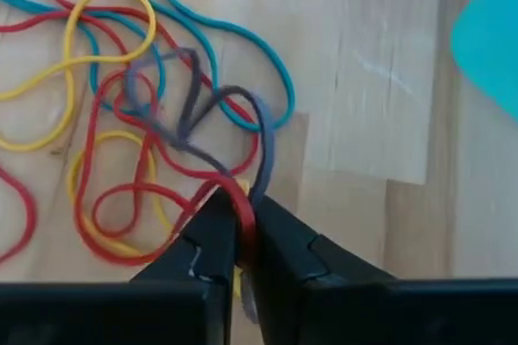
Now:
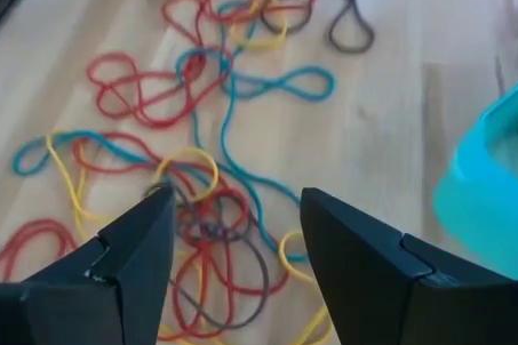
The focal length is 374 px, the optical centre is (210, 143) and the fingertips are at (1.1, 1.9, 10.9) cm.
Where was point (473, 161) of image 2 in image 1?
out of view
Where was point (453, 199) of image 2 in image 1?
[486, 32]
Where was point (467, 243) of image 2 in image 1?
[497, 101]
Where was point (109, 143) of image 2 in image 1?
out of view
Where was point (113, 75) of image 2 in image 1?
out of view
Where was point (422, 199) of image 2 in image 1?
[436, 40]
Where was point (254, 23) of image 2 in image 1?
out of view
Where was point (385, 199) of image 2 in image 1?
[387, 41]
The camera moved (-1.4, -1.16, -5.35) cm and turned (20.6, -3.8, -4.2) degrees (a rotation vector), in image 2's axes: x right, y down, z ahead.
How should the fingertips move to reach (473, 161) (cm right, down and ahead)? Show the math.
Match in image 1: out of view, so can't triangulate
Estimated depth ≈ 14.4 cm
Right of the camera ≈ 10.3 cm
Down from the camera ≈ 0.7 cm
From the fingertips = (right, down, depth) - fingertips = (10.3, 0.7, 14.4) - (1.1, 1.9, 10.9) = (9.2, -1.2, 3.5) cm
Would the fingertips close on that exact spot? no
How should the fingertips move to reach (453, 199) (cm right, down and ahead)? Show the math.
Match in image 1: (486, 32)
Lens distortion: small
With the camera's turn undone = (486, 32) rotated by (-20.6, 3.8, 4.2) degrees = (519, 189)
Disparity in x = 519 - 453 = 66 px
Pixels from centre = 519 - 210 = 309 px
Depth = (focal length × move right - pixels from centre × move ahead) / disparity = (374 × (-1.4) - 309 × (-5.35)) / 66 = (-523.6 - (-1653.15)) / 66 = 1129.55 / 66 = 17.1 cm
Right of the camera = (x - centre x) × depth / focal length = (453 - 210) × 17.1 / 374 = 11.1 cm
Down from the camera = (y - centre y) × depth / focal length = (199 - 143) × 17.1 / 374 = 2.6 cm
From the fingertips = (right, down, depth) - fingertips = (11.1, 2.6, 17.1) - (1.1, 1.9, 10.9) = (10.0, 0.7, 6.2) cm
Would the fingertips close on that exact spot? no
